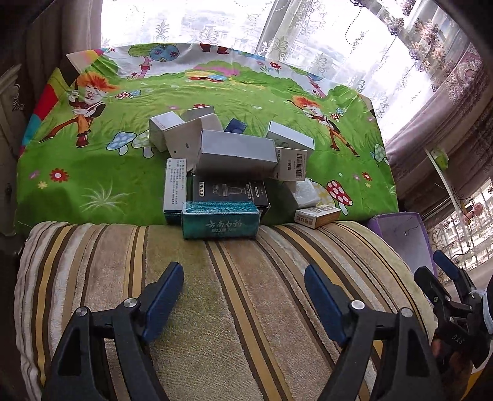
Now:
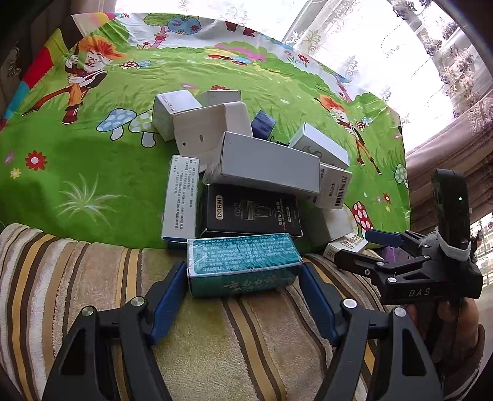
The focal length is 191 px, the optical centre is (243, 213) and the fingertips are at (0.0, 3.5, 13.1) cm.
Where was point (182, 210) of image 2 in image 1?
[176, 192]
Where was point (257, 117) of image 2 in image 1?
[230, 124]
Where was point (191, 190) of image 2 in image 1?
[182, 179]
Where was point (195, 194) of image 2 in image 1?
[185, 182]
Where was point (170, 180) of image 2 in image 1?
[166, 175]
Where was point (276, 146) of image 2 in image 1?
[240, 135]
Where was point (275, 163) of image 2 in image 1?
[238, 145]
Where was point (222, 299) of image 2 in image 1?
[205, 241]
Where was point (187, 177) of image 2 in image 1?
[178, 171]
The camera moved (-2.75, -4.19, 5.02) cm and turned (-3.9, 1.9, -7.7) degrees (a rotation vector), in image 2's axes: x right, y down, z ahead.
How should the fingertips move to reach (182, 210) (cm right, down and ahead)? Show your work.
Same point in image 1: (176, 192)
Lens distortion: small
Corrected for the turn = (176, 192) rotated by (3.9, -1.9, 7.7) degrees = (172, 169)
Shift in y = 169 - 210 = -41 px
Pixels from centre = 169 - 213 = -44 px
Depth = (focal length * move down - pixels from centre * move ahead) / shift = (191 * (-4.19) - (-44) * 5.02) / (-41) = (-800.29 - (-220.88)) / (-41) = -579.41 / (-41) = 14.1 cm
Right of the camera = (x - centre x) * depth / focal length = (182 - 243) * 14.1 / 191 = -4.5 cm
Down from the camera = (y - centre y) * depth / focal length = (210 - 213) * 14.1 / 191 = -0.2 cm
Offset = (right, down, depth) - fingertips = (-4.5, -0.2, 14.1) - (0.0, 3.5, 13.1) = (-4.5, -3.7, 1.0) cm
If I closed now, would that point be between the fingertips? no
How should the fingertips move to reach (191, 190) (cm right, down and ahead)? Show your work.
Same point in image 1: (182, 179)
Lens distortion: small
Corrected for the turn = (182, 179) rotated by (3.9, -1.9, 7.7) degrees = (180, 156)
Shift in y = 156 - 190 = -34 px
Pixels from centre = 156 - 213 = -57 px
Depth = (focal length * move down - pixels from centre * move ahead) / shift = (191 * (-4.19) - (-57) * 5.02) / (-34) = (-800.29 - (-286.14)) / (-34) = -514.15 / (-34) = 15.1 cm
Right of the camera = (x - centre x) * depth / focal length = (191 - 243) * 15.1 / 191 = -4.1 cm
Down from the camera = (y - centre y) * depth / focal length = (190 - 213) * 15.1 / 191 = -1.8 cm
Offset = (right, down, depth) - fingertips = (-4.1, -1.8, 15.1) - (0.0, 3.5, 13.1) = (-4.1, -5.3, 2.0) cm
If I closed now, would that point be between the fingertips? no
